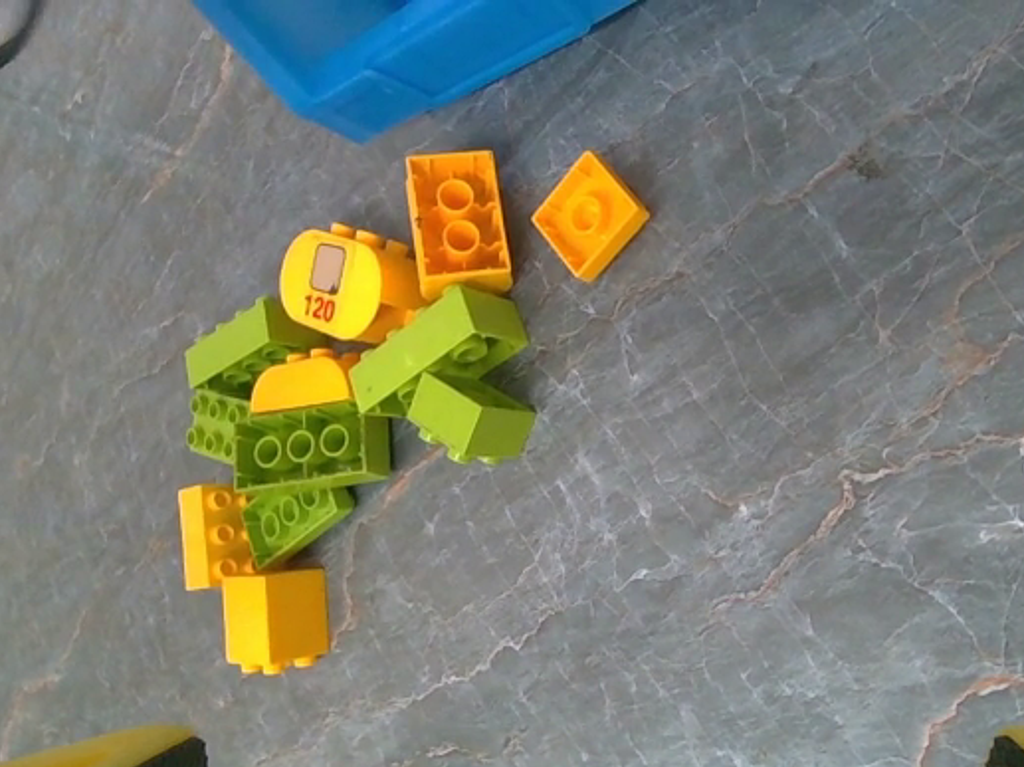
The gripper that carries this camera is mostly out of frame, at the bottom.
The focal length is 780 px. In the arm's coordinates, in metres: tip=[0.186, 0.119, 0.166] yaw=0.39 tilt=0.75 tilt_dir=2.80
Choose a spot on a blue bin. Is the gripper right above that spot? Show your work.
Blue bin: at (359, 68)
Spot straight below the gripper: (900, 603)
Offset right in the picture ≈ -0.163 m
Offset up in the picture ≈ 0.177 m
Picture right, in the arm's axes = (cos(yaw), sin(yaw)) = (cos(0.39), sin(0.39)) = (0.925, 0.380)
Picture up, in the arm's axes = (-sin(yaw), cos(yaw)) = (-0.380, 0.925)
Move = offset right * picture right + offset up * picture up = -0.163 * (0.925, 0.380) + 0.177 * (-0.380, 0.925) = (-0.218, 0.102) m
Goal = tip + move = (0.186, 0.119) + (-0.218, 0.102) = (-0.032, 0.221) m
Length of the move = sqrt((-0.218)^2 + 0.102^2) = 0.241 m
Lined up (within 0.02 m)? 0.241 >= 0.02, so no
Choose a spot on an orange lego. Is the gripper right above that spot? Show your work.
Orange lego: at (589, 219)
Spot straight below the gripper: (900, 603)
Offset right in the picture ≈ -0.101 m
Offset up in the picture ≈ 0.127 m
Picture right, in the arm's axes = (cos(yaw), sin(yaw)) = (cos(0.39), sin(0.39)) = (0.925, 0.380)
Picture up, in the arm's axes = (-sin(yaw), cos(yaw)) = (-0.380, 0.925)
Move = offset right * picture right + offset up * picture up = -0.101 * (0.925, 0.380) + 0.127 * (-0.380, 0.925) = (-0.142, 0.079) m
Goal = tip + move = (0.186, 0.119) + (-0.142, 0.079) = (0.044, 0.198) m
Length of the move = sqrt((-0.142)^2 + 0.079^2) = 0.162 m
Lined up (within 0.02 m)? 0.162 >= 0.02, so no
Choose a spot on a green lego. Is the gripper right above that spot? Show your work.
Green lego: at (470, 331)
Spot straight below the gripper: (900, 603)
Offset right in the picture ≈ -0.133 m
Offset up in the picture ≈ 0.086 m
Picture right, in the arm's axes = (cos(yaw), sin(yaw)) = (cos(0.39), sin(0.39)) = (0.925, 0.380)
Picture up, in the arm's axes = (-sin(yaw), cos(yaw)) = (-0.380, 0.925)
Move = offset right * picture right + offset up * picture up = -0.133 * (0.925, 0.380) + 0.086 * (-0.380, 0.925) = (-0.156, 0.029) m
Goal = tip + move = (0.186, 0.119) + (-0.156, 0.029) = (0.030, 0.148) m
Length of the move = sqrt((-0.156)^2 + 0.029^2) = 0.159 m
Lined up (within 0.02 m)? 0.159 >= 0.02, so no
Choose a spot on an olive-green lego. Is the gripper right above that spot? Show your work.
Olive-green lego: at (228, 357)
Spot straight below the gripper: (900, 603)
Offset right in the picture ≈ -0.277 m
Offset up in the picture ≈ 0.091 m
Picture right, in the arm's axes = (cos(yaw), sin(yaw)) = (cos(0.39), sin(0.39)) = (0.925, 0.380)
Picture up, in the arm's axes = (-sin(yaw), cos(yaw)) = (-0.380, 0.925)
Move = offset right * picture right + offset up * picture up = -0.277 * (0.925, 0.380) + 0.091 * (-0.380, 0.925) = (-0.291, -0.021) m
Goal = tip + move = (0.186, 0.119) + (-0.291, -0.021) = (-0.105, 0.098) m
Length of the move = sqrt((-0.291)^2 + (-0.021)^2) = 0.292 m
Lined up (within 0.02 m)? 0.292 >= 0.02, so no
